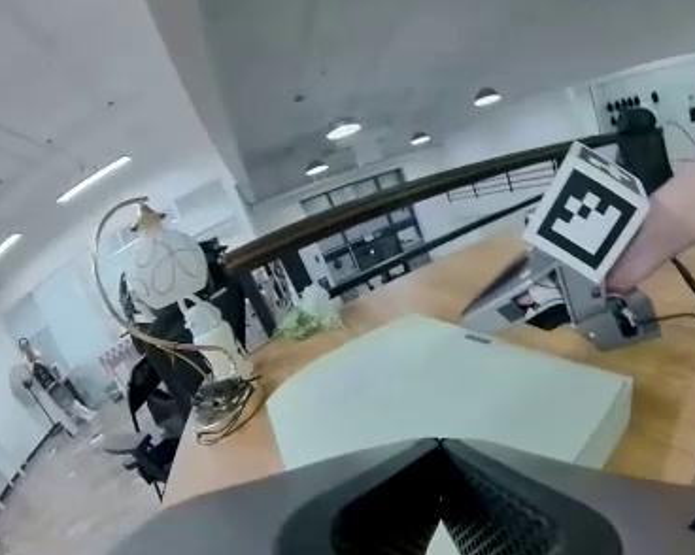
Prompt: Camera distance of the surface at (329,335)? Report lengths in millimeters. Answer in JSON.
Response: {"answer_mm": 664}

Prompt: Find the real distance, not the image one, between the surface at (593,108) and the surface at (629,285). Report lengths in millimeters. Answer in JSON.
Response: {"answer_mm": 6675}

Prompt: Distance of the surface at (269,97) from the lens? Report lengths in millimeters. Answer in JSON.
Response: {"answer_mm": 4057}

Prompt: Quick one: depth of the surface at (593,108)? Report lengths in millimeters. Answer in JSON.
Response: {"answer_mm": 3773}

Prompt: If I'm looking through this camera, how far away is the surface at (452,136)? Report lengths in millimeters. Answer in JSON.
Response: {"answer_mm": 6471}

